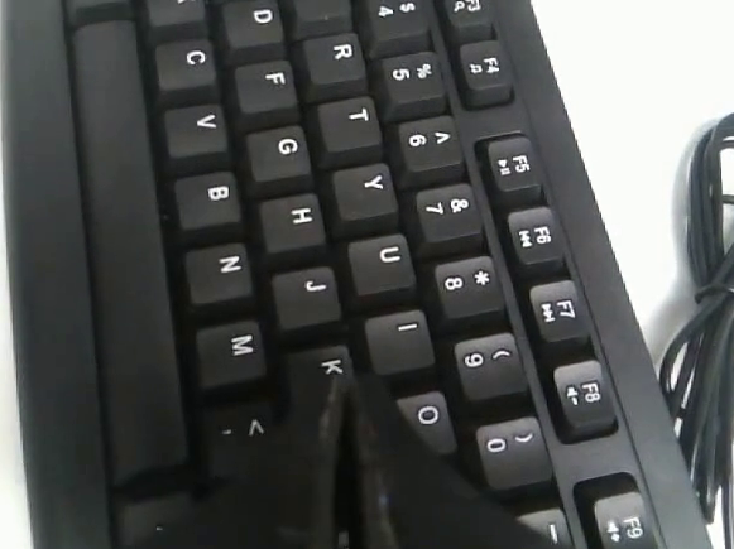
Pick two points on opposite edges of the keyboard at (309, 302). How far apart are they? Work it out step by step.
True size ≈ 14.9 cm
Edges: (13, 302), (628, 302)
Apparent size = 628 - 13 = 615 px
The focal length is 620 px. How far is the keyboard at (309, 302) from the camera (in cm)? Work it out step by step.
Depth = focal length * true size / apparent size = 620 * 14.9 / 615 = 15.0 cm
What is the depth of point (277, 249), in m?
0.150
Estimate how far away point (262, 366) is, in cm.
14.2
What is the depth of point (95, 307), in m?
0.148
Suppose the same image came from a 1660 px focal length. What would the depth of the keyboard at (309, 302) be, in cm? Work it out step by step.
Depth = focal length * true size / apparent size = 1660 * 14.9 / 615 = 40.2 cm
